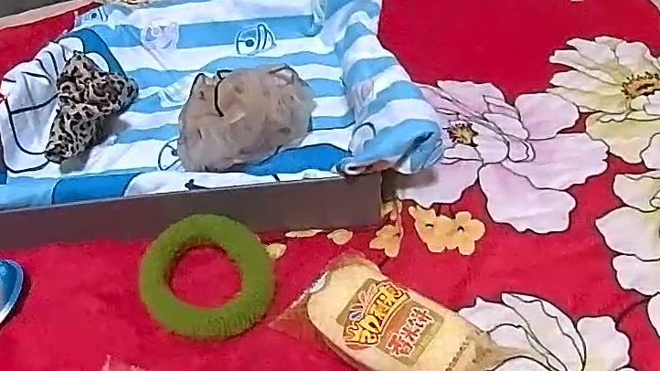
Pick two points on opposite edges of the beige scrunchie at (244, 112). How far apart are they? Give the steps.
Physical size: about 8.9 cm
Opposite edges: (178, 126), (313, 112)
Size in pixels = sqrt((313 - 178)^2 + (126 - 112)^2) = 136 px
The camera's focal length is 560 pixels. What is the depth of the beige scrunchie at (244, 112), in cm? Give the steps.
Depth = focal length * physical size / size in pixels = 560 * 8.9 / 136 = 36.6 cm
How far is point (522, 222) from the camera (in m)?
0.286
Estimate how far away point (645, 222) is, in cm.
27.1
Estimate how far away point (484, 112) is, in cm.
36.6
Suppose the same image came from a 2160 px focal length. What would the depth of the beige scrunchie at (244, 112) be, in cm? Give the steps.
Depth = focal length * physical size / size in pixels = 2160 * 8.9 / 136 = 141.4 cm
